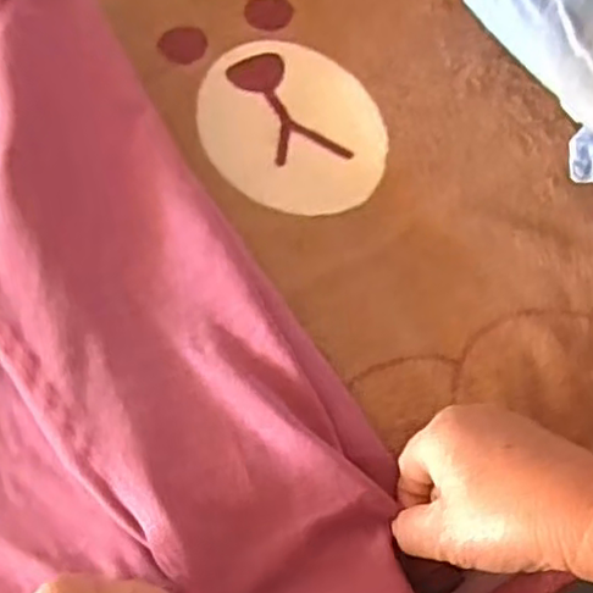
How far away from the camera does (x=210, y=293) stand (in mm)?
439

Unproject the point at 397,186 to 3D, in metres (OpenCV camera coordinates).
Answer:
(0.060, -0.061, 0.484)

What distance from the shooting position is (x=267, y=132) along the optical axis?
0.527 metres

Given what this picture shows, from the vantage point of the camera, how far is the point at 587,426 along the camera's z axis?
404 mm

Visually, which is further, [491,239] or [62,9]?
[62,9]

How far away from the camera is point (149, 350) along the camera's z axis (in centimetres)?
42.8

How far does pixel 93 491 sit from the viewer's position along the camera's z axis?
1.321ft

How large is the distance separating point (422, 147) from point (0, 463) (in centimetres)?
28.4

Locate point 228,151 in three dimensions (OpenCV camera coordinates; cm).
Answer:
(-3.6, -8.3, 52.7)

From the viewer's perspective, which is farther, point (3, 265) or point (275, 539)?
point (3, 265)

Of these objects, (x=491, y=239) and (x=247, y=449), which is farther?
(x=491, y=239)

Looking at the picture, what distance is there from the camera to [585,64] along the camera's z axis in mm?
460

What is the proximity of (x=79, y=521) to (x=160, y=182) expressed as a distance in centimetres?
18.6

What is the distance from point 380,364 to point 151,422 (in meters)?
0.118

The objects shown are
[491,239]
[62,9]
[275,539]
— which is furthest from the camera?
[62,9]

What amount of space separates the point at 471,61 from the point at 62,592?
0.375 meters

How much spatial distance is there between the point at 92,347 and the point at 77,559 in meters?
0.104

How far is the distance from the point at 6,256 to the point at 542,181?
11.34 inches

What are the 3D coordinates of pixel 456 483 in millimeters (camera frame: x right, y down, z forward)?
(67, 78, 331)

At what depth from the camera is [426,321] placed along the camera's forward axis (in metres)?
0.438

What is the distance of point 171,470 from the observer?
0.394 m

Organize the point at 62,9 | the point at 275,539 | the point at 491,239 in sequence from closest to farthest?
1. the point at 275,539
2. the point at 491,239
3. the point at 62,9

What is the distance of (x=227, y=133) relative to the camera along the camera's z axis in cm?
53.5
